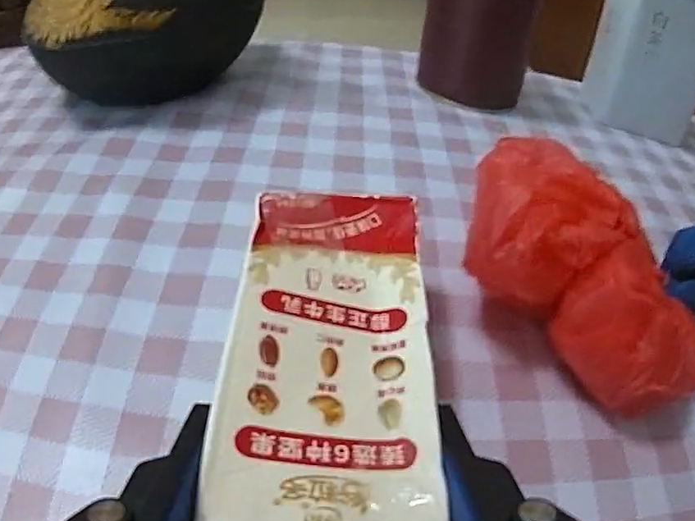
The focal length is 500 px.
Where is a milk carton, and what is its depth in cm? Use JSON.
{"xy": [328, 387], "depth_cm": 11.1}
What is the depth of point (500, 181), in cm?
13.7
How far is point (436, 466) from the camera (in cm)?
9.6
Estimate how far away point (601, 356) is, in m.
0.129
